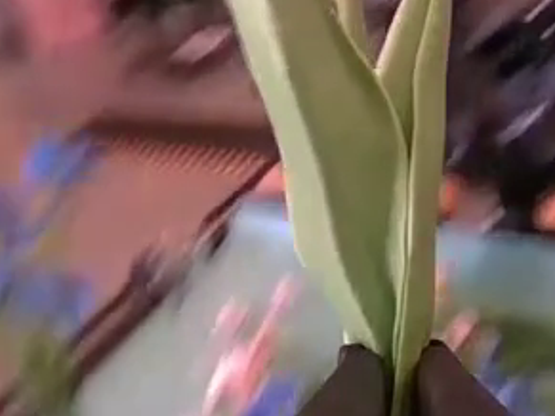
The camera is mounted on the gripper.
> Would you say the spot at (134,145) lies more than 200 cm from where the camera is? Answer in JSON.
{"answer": true}
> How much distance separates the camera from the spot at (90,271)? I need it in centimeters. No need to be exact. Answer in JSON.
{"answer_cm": 255}
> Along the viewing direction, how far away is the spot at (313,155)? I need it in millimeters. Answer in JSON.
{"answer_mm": 100}
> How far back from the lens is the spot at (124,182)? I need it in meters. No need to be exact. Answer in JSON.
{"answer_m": 3.23}
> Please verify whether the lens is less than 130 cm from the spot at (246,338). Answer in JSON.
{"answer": true}
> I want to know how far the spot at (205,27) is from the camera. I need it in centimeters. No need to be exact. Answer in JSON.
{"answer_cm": 442}
